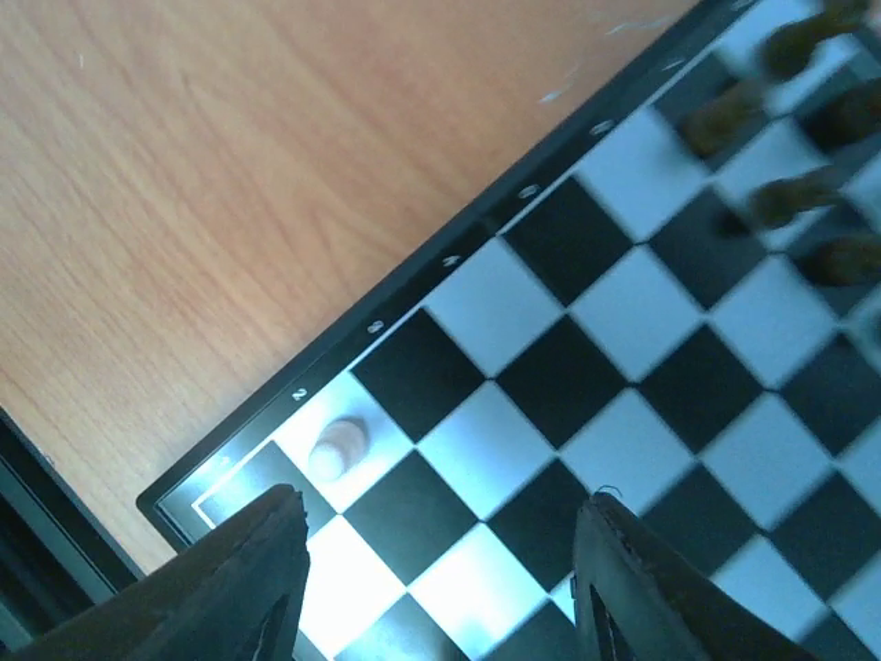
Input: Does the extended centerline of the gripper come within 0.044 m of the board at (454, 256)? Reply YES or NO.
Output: YES
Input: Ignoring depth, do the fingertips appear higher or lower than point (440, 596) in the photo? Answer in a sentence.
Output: In the photo, the fingertips appear higher than point (440, 596).
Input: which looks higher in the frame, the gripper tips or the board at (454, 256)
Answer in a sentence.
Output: In the frame, the board at (454, 256) appears higher than the gripper tips.
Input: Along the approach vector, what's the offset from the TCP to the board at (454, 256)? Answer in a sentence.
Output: For the fingertips to be even with the board at (454, 256), the arm must advance 0.093 m.
